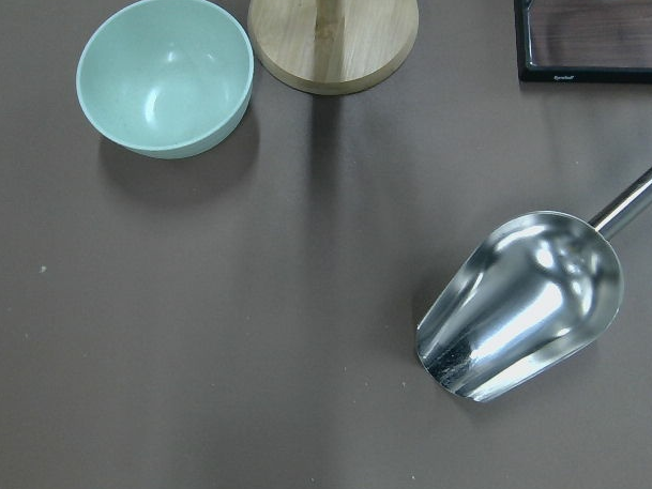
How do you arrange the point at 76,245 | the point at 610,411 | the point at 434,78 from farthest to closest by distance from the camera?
the point at 434,78 > the point at 76,245 > the point at 610,411

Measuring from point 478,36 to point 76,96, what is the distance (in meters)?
0.356

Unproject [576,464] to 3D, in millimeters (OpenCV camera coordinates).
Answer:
(174, 154, 345)

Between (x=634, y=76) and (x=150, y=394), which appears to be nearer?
(x=150, y=394)

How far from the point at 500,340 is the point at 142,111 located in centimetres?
33.5

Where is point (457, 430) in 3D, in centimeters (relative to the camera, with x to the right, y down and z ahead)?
(9.4, 13.3, 35.3)

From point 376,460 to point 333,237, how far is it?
0.167 m

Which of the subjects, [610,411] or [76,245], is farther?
[76,245]

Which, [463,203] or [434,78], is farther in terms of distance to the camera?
[434,78]

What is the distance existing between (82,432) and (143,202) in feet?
0.592

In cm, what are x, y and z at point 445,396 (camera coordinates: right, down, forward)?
(8.7, 11.0, 35.9)

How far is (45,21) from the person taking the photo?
45.4 cm

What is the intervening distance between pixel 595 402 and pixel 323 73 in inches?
12.98

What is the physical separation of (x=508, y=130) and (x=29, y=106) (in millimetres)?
412

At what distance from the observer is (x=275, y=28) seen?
0.430m

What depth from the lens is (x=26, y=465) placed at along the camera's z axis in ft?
1.168

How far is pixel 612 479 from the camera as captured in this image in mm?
342

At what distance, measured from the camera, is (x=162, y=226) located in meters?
0.399

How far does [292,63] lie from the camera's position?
1.381ft

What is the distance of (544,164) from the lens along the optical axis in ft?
1.321

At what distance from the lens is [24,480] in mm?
353

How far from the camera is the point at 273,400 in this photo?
1.189 feet

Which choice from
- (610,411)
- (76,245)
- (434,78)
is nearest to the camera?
(610,411)
